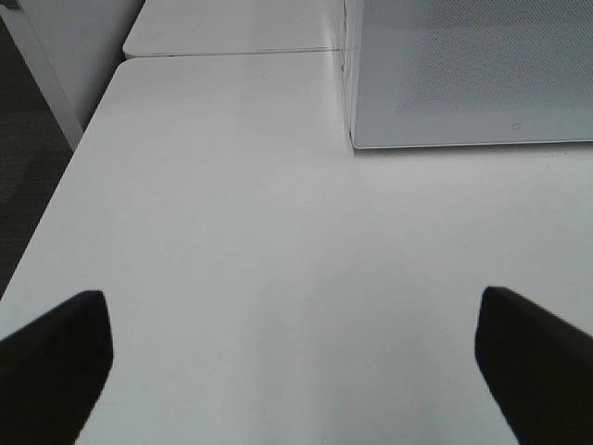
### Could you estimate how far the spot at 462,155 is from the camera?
The depth is 0.509 meters.

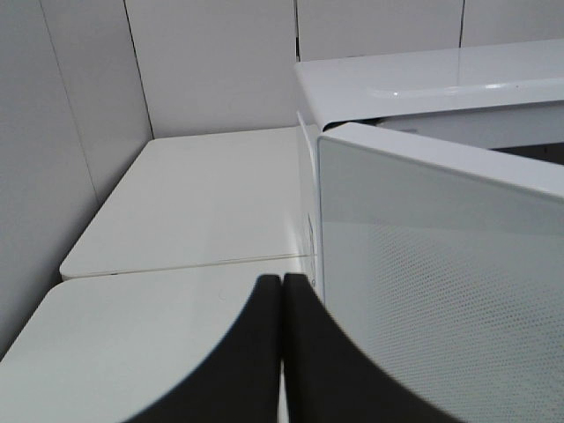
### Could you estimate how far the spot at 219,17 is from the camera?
The depth is 0.933 meters.

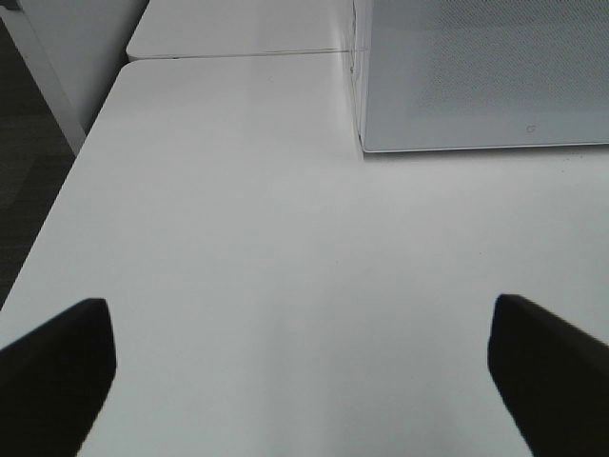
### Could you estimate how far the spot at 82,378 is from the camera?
The depth is 0.104 meters.

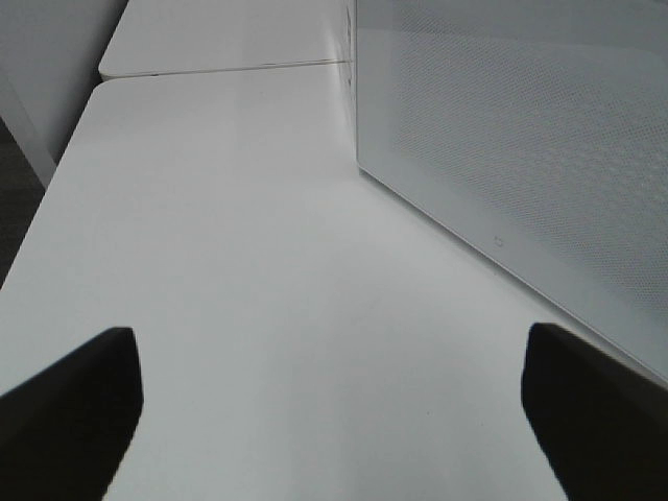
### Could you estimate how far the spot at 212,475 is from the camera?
The depth is 0.336 meters.

